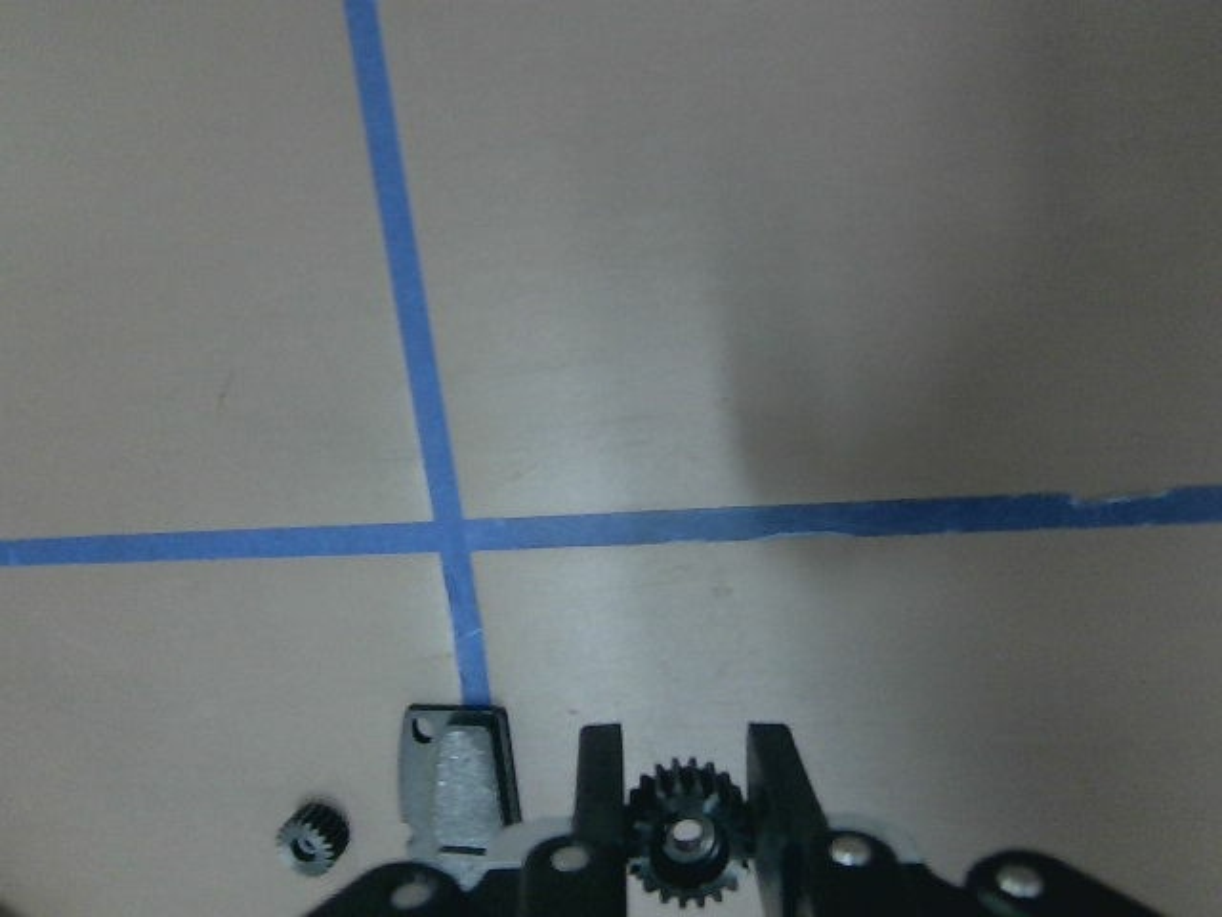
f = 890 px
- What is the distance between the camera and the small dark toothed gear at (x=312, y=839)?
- Roughly 297 mm
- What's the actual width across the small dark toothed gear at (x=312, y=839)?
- Roughly 24 mm
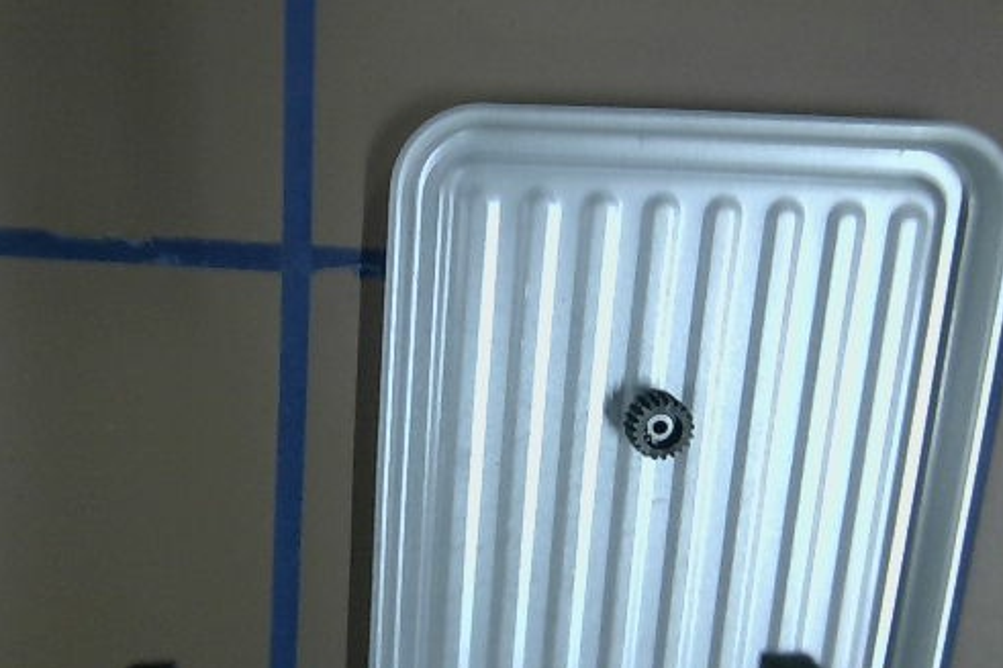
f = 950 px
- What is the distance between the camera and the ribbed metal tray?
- Roughly 315 mm
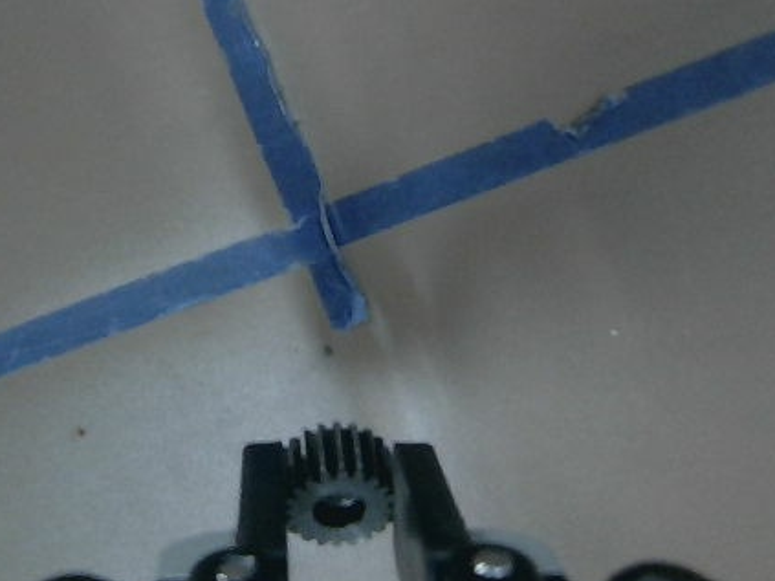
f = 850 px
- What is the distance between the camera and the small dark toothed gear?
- Roughly 150 mm
